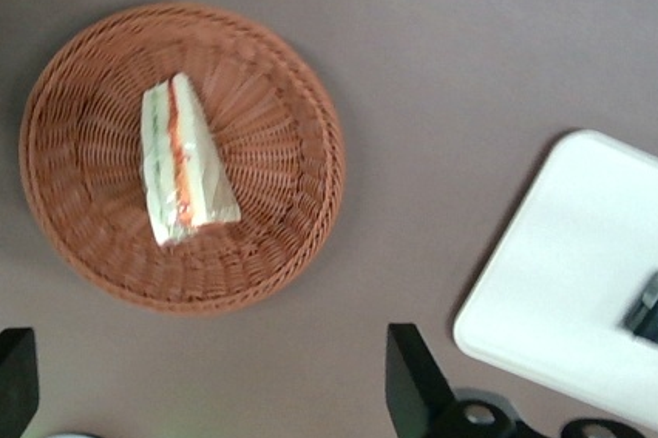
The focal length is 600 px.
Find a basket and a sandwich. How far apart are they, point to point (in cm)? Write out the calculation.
Basket: at (85, 204), depth ≈ 58.2 cm
Sandwich: at (186, 161), depth ≈ 49.4 cm
Gap across the image ≈ 12.2 cm
Depth gap = 58.2 - 49.4 = 8.8 cm
Straight-line distance = sqrt(gap across the image^2 + depth gap^2) = sqrt(12.2^2 + 8.8^2) = 15.0 cm
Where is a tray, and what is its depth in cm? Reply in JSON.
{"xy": [579, 250], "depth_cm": 60.9}
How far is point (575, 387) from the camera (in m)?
0.653
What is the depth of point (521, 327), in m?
0.633
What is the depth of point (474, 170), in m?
0.590
